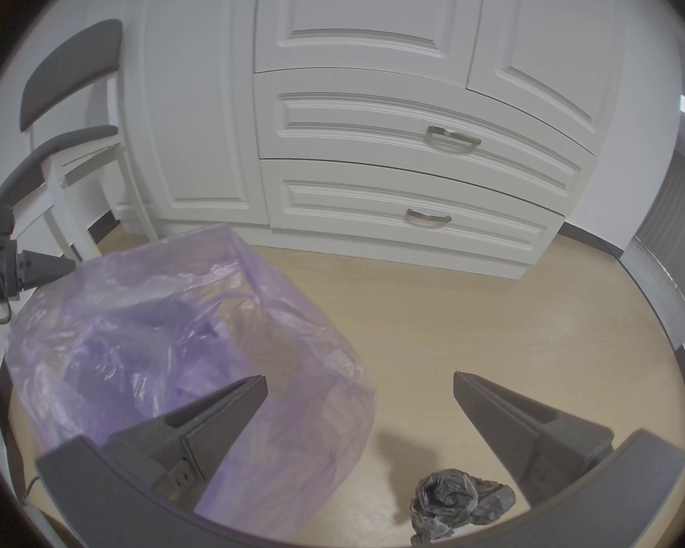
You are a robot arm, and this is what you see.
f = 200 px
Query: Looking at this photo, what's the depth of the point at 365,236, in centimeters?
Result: About 51.1 cm.
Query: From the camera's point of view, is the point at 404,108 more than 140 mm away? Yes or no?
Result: Yes.
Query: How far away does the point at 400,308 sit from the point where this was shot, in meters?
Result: That's 0.458 m.
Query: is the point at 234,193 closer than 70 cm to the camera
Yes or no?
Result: Yes.
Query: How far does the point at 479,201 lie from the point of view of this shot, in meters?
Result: Close to 0.392 m.
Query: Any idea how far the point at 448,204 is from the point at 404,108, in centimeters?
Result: Best guess: 22.6 cm.
